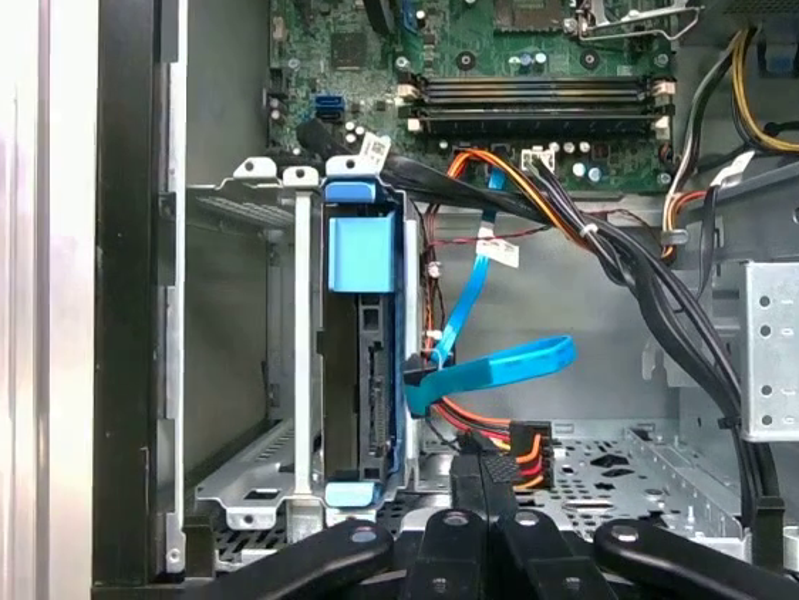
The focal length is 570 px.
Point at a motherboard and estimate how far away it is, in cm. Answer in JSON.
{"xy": [424, 31], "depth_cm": 34.3}
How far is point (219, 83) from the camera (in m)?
0.265
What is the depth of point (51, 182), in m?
0.365
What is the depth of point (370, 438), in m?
0.201
